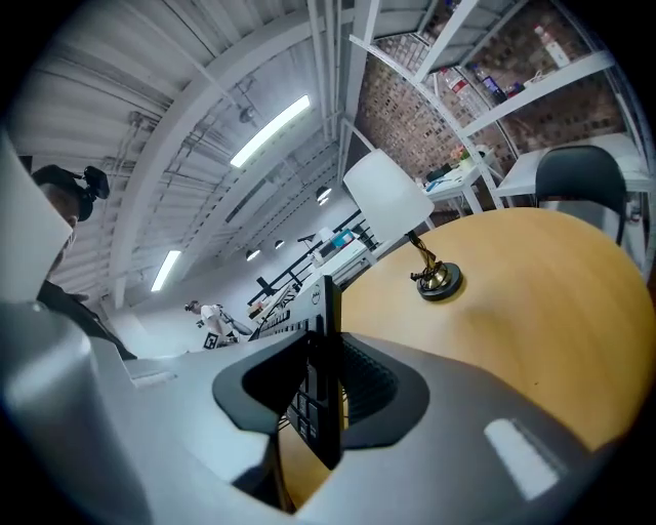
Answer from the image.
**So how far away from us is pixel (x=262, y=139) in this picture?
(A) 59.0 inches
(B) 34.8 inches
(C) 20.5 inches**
A

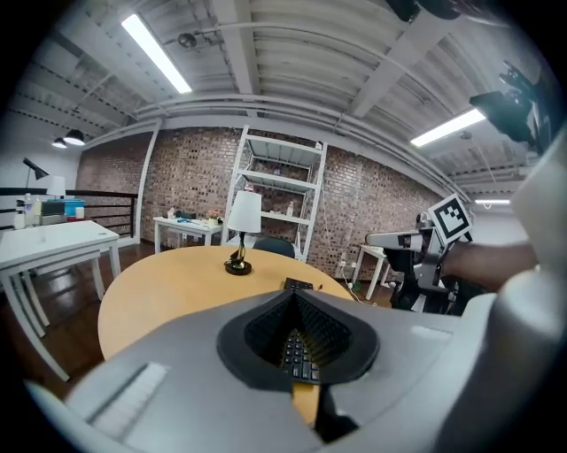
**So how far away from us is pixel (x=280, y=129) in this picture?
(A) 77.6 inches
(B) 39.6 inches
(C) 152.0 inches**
A

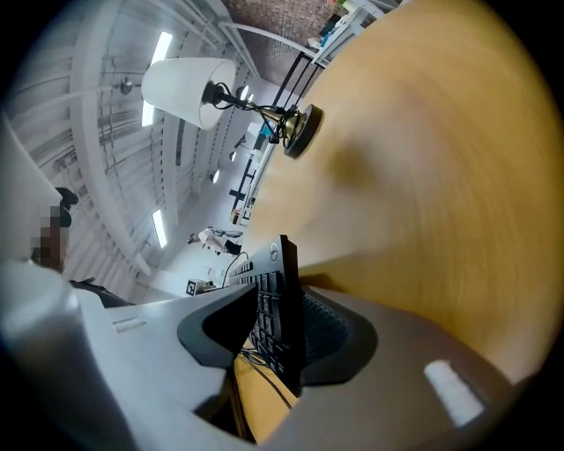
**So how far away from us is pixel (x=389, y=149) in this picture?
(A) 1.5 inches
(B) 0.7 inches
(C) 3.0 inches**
C

